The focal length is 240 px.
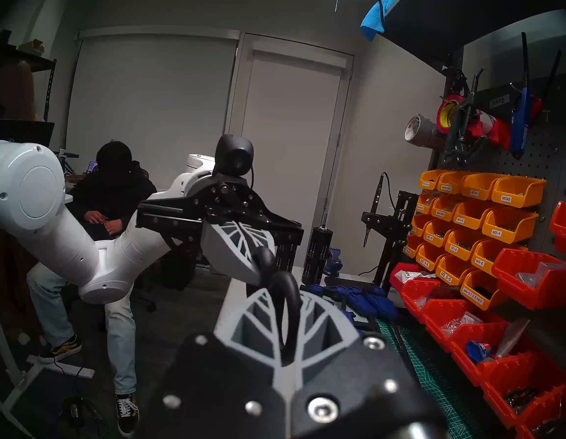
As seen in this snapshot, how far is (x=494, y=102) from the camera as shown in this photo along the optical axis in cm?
55.5

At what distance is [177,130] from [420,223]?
228.5cm

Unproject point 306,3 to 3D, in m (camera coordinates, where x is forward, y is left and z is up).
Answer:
(2.037, -0.219, 2.083)

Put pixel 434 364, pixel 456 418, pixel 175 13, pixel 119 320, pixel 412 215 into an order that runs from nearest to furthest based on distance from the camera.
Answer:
pixel 456 418, pixel 434 364, pixel 412 215, pixel 119 320, pixel 175 13

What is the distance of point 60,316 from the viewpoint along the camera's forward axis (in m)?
1.129

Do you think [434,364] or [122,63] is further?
[122,63]

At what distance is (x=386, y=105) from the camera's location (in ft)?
5.003

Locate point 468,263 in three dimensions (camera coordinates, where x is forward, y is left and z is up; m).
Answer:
(0.554, -0.476, -0.112)

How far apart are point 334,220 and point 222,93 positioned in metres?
1.605

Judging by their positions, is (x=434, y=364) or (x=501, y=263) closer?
(x=501, y=263)

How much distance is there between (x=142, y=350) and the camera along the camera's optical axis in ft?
4.614

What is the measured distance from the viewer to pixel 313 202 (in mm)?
2454

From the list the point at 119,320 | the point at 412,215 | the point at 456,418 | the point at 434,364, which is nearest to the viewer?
the point at 456,418

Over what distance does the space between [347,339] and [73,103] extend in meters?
3.299

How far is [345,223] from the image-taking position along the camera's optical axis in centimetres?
197.5

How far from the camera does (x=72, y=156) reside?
6.697 ft

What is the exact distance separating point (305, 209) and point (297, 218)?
12.2 centimetres

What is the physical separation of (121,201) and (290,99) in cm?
169.7

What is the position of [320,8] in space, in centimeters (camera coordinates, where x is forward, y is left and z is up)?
(205.0, -35.7, 203.6)

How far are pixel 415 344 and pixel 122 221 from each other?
164.0 centimetres

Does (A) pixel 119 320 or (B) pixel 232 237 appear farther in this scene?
(A) pixel 119 320

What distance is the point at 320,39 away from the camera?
2120mm

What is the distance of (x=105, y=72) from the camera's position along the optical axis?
2097 mm
